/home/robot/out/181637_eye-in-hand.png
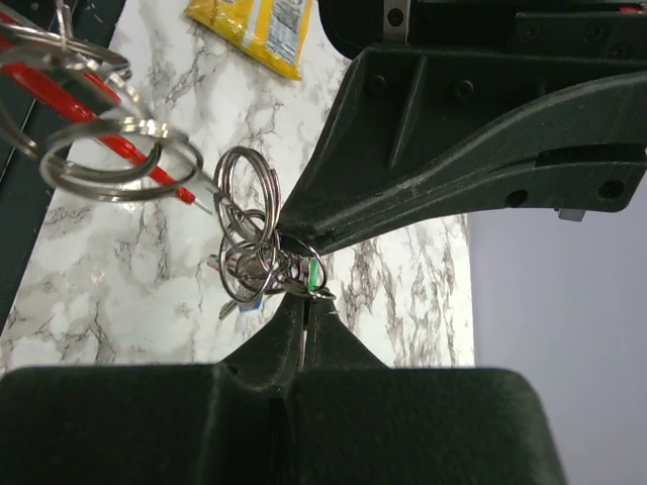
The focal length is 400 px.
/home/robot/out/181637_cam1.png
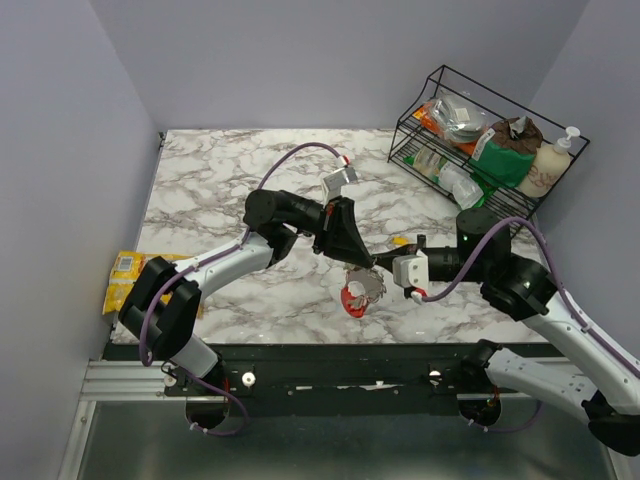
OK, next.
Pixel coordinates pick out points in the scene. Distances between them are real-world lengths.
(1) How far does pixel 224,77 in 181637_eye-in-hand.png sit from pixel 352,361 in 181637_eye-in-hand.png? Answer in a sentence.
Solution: The distance is about 51.4 cm.
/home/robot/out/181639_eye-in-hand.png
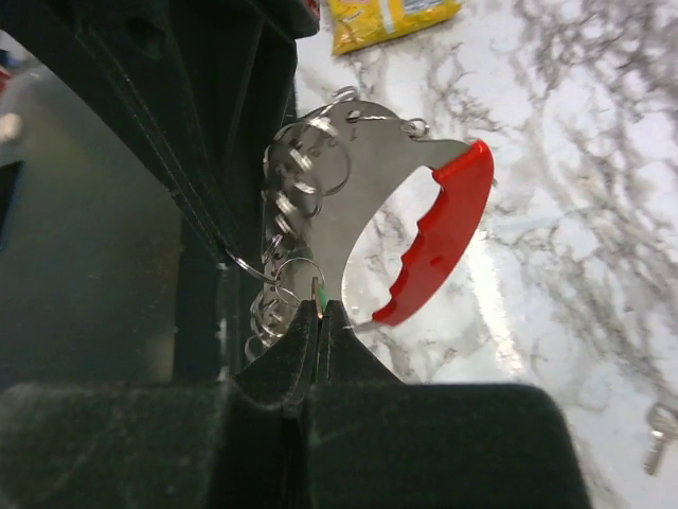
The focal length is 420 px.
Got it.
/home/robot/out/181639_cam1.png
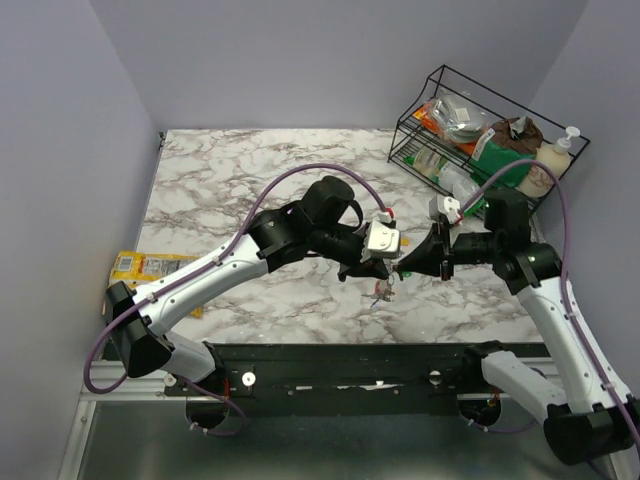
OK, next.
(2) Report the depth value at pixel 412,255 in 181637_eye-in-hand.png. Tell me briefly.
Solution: About 69.3 cm.
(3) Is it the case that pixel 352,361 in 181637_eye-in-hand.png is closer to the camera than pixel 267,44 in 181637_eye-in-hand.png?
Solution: Yes.
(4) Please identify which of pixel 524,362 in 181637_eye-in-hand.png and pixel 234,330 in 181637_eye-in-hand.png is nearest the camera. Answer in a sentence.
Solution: Pixel 234,330 in 181637_eye-in-hand.png is closer.
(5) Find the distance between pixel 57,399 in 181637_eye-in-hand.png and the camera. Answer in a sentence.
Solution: That's 3.2 cm.
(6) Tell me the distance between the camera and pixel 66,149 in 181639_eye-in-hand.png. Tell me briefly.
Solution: Roughly 66.1 cm from the viewpoint.
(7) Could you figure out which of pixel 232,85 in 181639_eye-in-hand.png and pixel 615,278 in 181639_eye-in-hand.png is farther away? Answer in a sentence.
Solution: My answer is pixel 615,278 in 181639_eye-in-hand.png.
